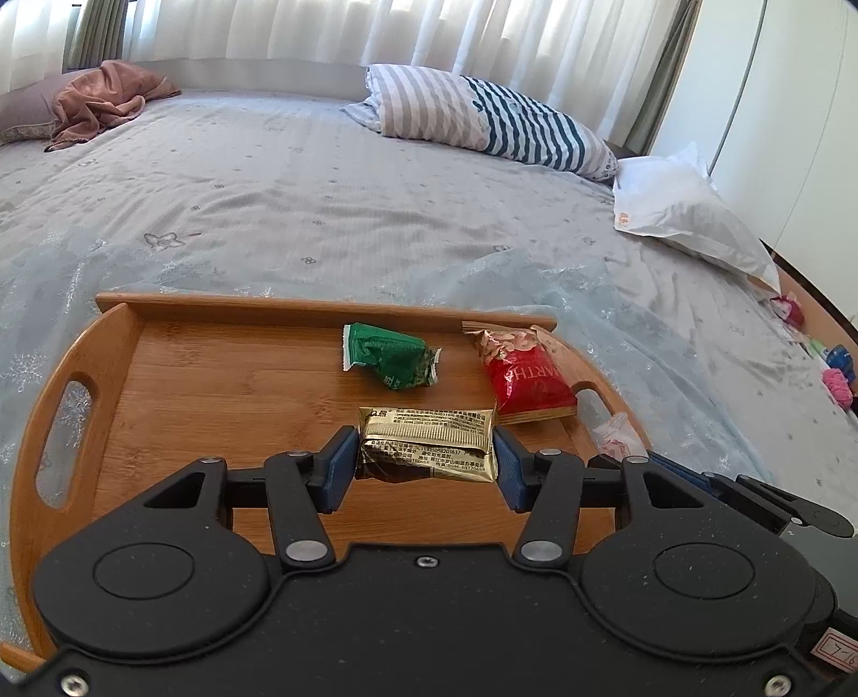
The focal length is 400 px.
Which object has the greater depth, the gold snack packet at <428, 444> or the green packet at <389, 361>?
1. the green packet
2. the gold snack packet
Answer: 1.
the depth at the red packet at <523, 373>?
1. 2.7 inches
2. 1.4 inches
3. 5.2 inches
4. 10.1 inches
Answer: 4.
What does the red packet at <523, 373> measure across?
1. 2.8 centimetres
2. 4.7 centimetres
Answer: 2.
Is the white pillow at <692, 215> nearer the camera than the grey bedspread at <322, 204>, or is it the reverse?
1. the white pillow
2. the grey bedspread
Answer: 2.
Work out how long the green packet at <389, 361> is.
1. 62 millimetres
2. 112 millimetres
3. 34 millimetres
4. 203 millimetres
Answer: 1.
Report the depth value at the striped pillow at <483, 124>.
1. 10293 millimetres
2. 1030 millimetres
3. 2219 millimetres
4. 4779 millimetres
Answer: 2.
